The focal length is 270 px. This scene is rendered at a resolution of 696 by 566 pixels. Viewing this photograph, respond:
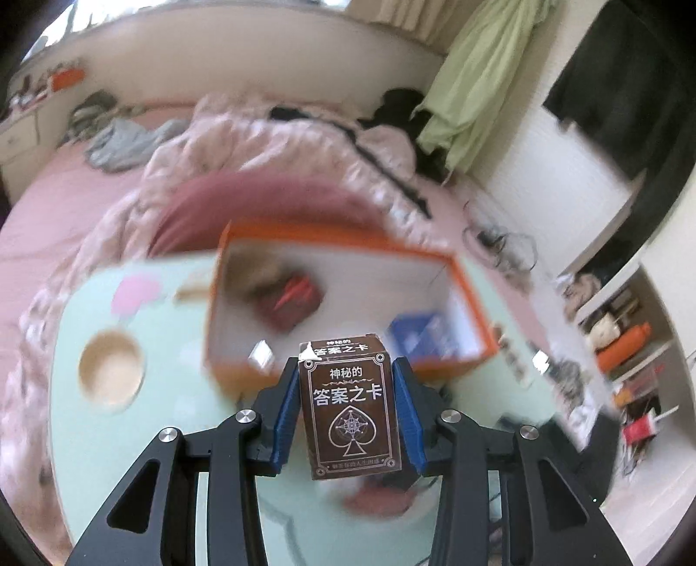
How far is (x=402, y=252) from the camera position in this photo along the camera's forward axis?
266 mm

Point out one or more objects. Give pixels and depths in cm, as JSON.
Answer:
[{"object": "brown card box", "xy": [350, 403], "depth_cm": 9.9}, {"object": "orange box", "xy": [440, 370], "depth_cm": 19.0}]

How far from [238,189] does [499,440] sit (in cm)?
32.8

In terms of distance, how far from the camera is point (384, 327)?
25.9 cm

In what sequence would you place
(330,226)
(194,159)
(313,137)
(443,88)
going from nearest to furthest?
(330,226) → (194,159) → (313,137) → (443,88)

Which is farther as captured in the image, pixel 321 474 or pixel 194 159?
pixel 194 159

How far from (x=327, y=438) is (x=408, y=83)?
1.47 metres

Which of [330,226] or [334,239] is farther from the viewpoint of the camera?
[330,226]

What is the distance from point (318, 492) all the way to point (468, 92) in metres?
1.11

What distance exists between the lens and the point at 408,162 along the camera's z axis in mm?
836

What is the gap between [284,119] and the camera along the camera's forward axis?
74.7 cm

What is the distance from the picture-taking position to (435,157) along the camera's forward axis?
0.94m

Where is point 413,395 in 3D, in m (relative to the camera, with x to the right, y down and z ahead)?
(0.023, 0.034, 0.087)

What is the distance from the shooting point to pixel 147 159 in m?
0.55

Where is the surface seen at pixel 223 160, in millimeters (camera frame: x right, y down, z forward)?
(-264, -288, 472)

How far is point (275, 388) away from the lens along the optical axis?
0.09 meters

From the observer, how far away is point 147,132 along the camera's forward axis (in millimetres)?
599

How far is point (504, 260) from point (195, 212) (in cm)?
86.7
